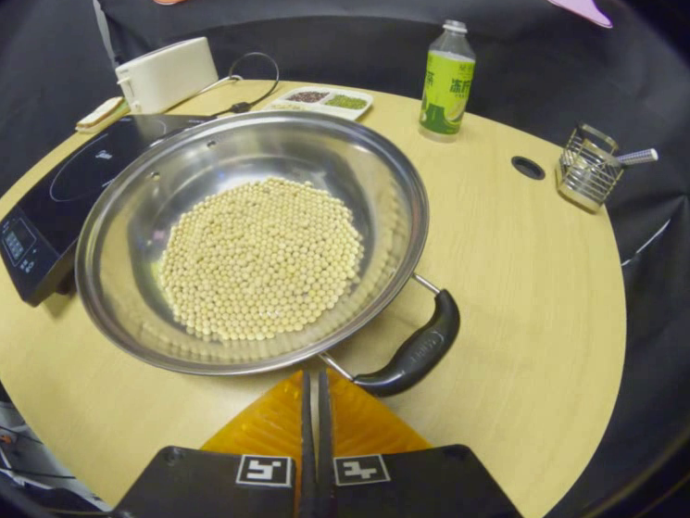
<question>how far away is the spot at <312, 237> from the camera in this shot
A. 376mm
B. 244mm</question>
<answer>B</answer>
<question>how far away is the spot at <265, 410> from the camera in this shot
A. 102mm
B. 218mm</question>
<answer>A</answer>
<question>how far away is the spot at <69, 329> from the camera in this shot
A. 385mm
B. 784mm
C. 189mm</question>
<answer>C</answer>
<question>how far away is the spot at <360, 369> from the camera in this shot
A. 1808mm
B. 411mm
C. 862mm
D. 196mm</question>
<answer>D</answer>
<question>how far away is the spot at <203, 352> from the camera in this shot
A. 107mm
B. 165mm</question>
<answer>B</answer>
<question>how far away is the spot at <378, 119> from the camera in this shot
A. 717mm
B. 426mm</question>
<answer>B</answer>
